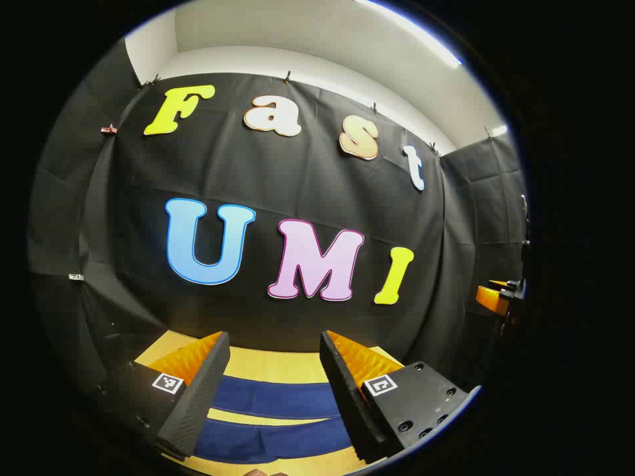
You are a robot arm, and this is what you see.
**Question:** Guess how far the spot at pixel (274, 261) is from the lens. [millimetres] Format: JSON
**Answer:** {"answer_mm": 727}

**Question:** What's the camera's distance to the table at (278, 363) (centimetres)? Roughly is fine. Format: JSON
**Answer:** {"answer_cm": 69}

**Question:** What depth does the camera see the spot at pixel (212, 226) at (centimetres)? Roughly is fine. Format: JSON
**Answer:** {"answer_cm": 66}

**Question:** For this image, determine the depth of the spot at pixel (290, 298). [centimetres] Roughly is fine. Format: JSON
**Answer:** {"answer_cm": 75}

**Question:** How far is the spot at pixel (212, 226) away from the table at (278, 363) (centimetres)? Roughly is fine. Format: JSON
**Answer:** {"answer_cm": 66}

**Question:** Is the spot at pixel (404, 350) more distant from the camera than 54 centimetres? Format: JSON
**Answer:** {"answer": true}

